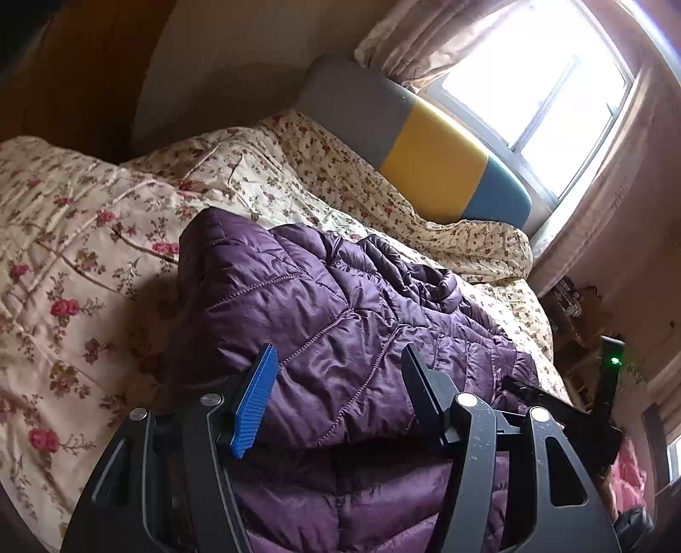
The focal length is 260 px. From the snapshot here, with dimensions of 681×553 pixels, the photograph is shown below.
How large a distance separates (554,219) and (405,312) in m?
1.48

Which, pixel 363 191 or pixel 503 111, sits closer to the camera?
pixel 363 191

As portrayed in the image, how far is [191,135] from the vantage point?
40.41 inches

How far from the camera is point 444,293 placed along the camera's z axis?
0.36 metres

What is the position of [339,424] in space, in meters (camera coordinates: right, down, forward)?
(-0.001, 0.084, 0.142)

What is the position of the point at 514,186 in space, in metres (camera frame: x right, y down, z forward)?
(0.775, -0.440, 0.929)

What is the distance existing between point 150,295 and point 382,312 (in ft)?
0.66

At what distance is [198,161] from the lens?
0.41 metres

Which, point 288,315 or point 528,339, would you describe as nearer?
point 288,315

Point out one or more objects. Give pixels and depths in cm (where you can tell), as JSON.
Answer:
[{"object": "floral-quilted bed", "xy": [76, 263]}, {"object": "purple quilted puffer jacket", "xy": [332, 323], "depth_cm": 17.4}]

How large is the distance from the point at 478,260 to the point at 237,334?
42.53 inches

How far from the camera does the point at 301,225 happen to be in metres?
0.28

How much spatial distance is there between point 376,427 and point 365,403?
0.065ft

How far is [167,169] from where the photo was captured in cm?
45.0

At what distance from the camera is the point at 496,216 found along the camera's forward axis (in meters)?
0.97

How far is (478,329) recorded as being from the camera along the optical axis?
0.36 metres

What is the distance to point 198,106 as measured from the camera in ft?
3.07
